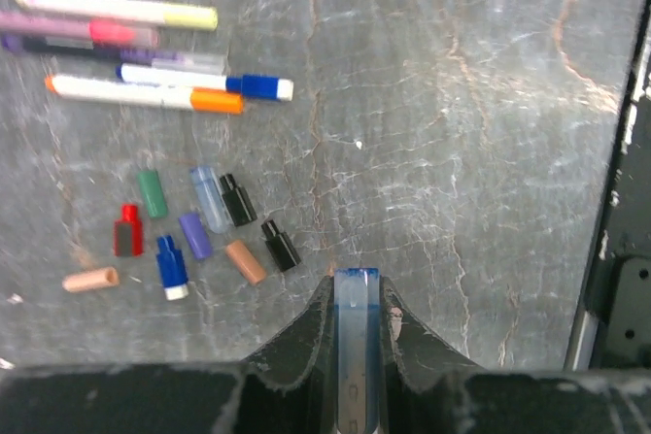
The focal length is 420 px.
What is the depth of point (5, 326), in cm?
28.7
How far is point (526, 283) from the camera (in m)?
0.28
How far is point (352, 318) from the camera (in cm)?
10.3
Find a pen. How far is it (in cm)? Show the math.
Location: (256, 86)
Edge pixels: (116, 69), (292, 90)
Size in the image = sqrt((292 - 116)**2 + (90 - 69)**2) = 177 px
True size ~ 11.1 cm
Distance from the camera = focal length * true size / size in the image = 420 * 11.1 / 177 = 26.3 cm
